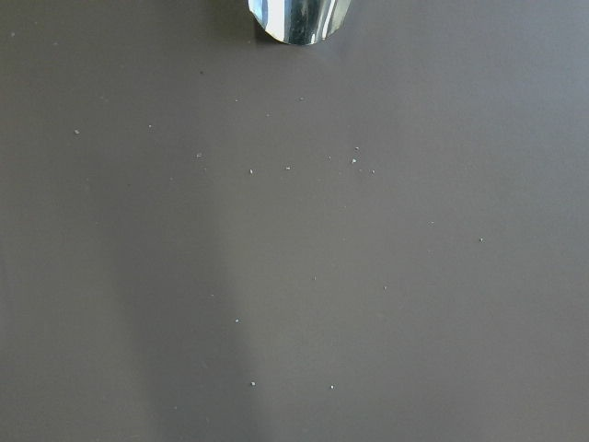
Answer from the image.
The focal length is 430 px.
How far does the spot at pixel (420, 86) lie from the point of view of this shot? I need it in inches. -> 13.0 in
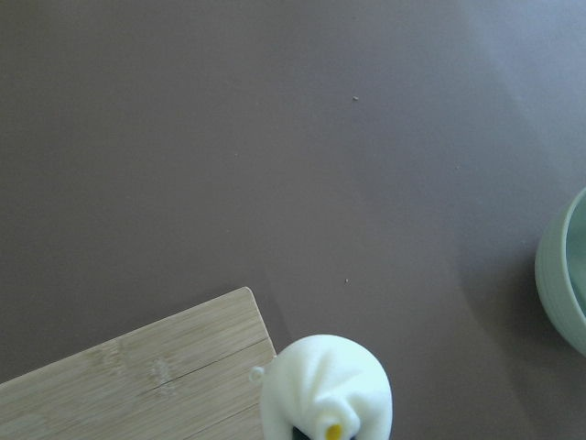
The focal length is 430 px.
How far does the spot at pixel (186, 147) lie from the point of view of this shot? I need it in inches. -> 11.6 in
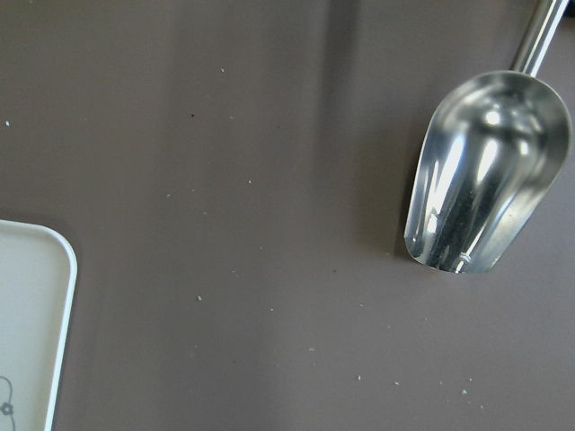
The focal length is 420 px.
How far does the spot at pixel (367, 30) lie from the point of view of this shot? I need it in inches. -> 13.1 in
